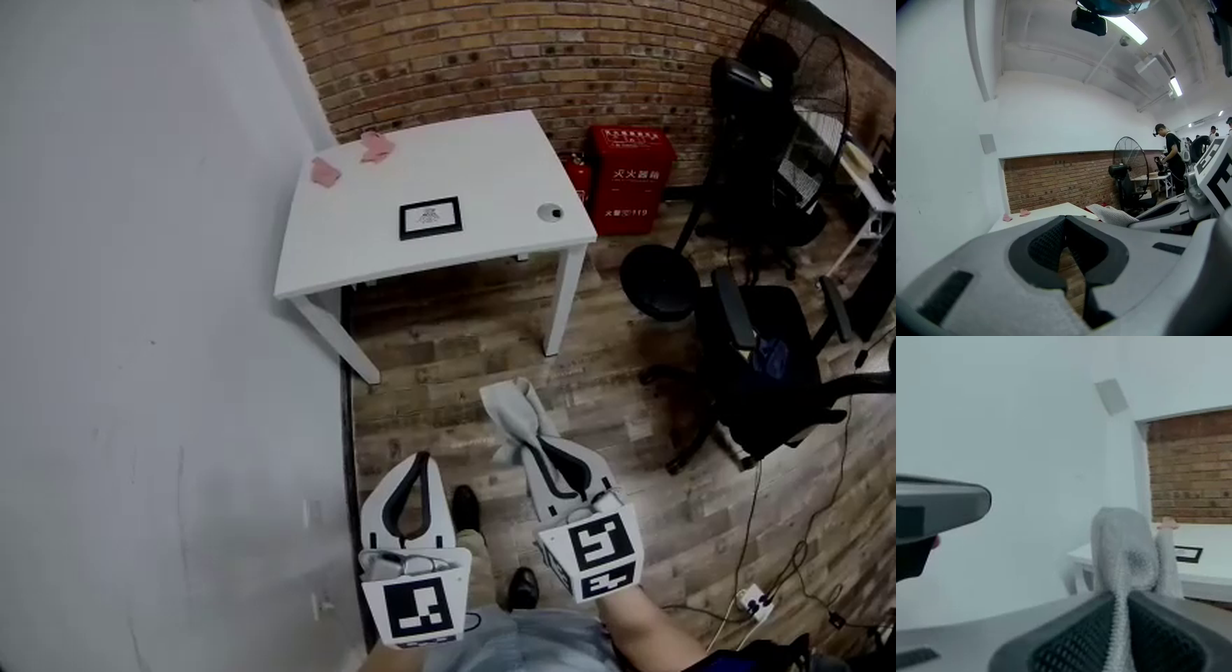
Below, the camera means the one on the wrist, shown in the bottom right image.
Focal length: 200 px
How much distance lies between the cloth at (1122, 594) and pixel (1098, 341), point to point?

143.5cm

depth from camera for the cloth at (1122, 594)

10.2cm

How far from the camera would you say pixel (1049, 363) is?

84.7cm

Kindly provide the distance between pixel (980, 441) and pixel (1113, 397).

85.0cm

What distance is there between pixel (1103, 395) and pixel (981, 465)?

87.1cm

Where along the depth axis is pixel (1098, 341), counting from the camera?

105.4cm

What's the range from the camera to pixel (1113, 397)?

111.3cm

